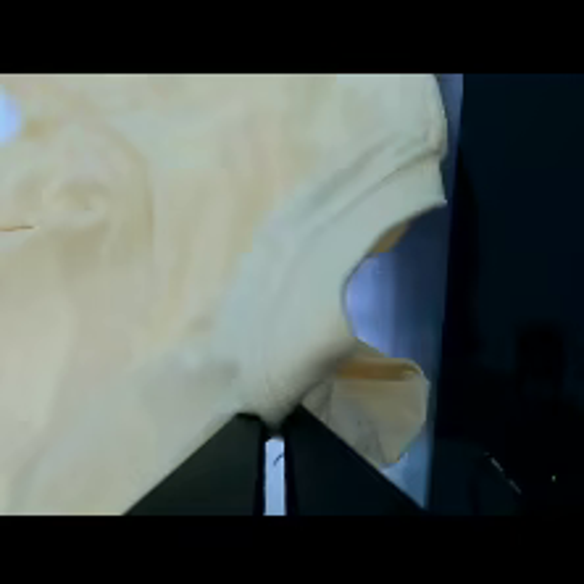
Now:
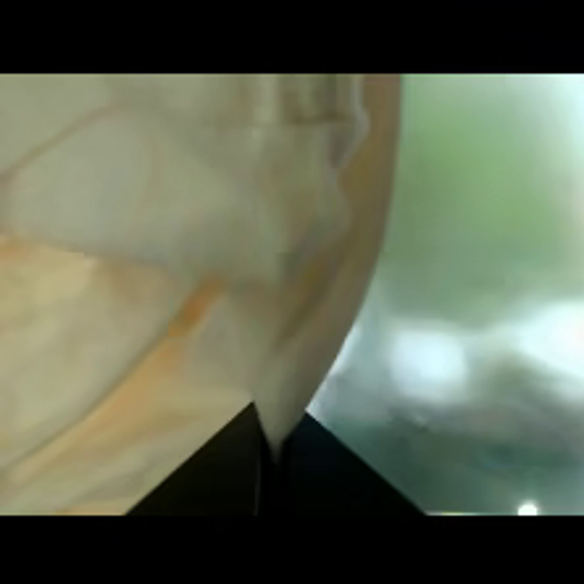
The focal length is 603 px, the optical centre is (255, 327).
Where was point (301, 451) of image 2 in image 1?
on the gripper
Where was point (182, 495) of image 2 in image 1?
on the gripper
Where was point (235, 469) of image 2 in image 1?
on the gripper
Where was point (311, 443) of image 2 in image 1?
on the gripper
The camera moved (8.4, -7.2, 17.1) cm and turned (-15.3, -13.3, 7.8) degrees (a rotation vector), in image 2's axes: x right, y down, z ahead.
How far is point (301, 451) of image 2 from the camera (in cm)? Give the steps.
Same point in image 1: it moves with the camera, so can't triangulate
Estimated depth ≈ 12.9 cm
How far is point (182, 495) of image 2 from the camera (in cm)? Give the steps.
Same point in image 1: it moves with the camera, so can't triangulate
Estimated depth ≈ 10.9 cm
